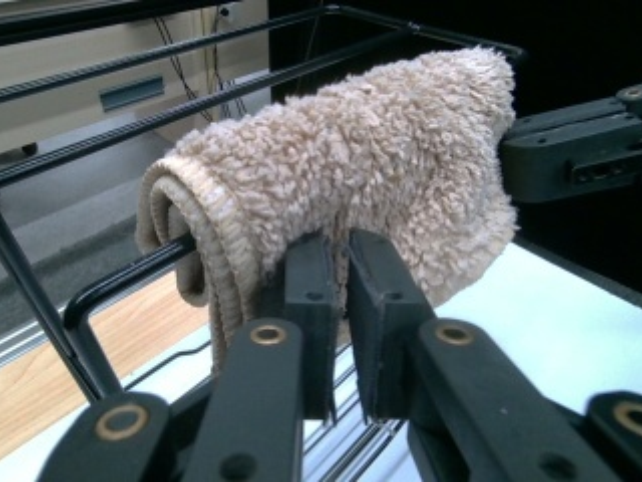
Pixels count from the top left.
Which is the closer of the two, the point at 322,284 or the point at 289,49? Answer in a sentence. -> The point at 322,284 is closest.
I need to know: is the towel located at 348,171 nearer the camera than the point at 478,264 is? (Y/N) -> Y
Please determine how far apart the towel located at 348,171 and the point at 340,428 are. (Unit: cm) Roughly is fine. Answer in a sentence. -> They're about 28 centimetres apart.
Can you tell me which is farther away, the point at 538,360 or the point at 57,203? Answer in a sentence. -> It would be the point at 57,203.
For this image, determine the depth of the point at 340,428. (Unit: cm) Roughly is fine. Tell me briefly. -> Maybe 33 centimetres.
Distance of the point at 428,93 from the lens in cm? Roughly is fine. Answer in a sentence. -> The depth is 13 centimetres.
